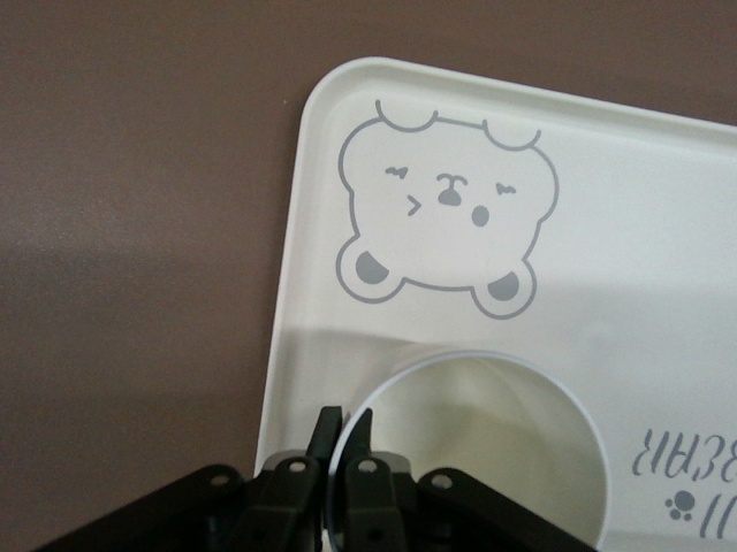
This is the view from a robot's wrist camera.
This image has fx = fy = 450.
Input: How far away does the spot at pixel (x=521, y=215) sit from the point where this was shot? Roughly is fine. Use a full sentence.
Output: The spot at pixel (x=521, y=215) is at a depth of 0.21 metres.
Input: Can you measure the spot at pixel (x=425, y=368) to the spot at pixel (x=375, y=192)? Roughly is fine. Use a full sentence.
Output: The real-world distance between the spot at pixel (x=425, y=368) and the spot at pixel (x=375, y=192) is approximately 0.08 metres.
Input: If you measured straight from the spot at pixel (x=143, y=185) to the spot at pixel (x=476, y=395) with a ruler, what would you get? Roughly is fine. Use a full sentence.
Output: Going straight from the spot at pixel (x=143, y=185) to the spot at pixel (x=476, y=395) covers 0.17 metres.
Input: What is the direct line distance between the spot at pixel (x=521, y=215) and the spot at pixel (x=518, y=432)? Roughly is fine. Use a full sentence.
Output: The actual distance between the spot at pixel (x=521, y=215) and the spot at pixel (x=518, y=432) is close to 0.10 metres.
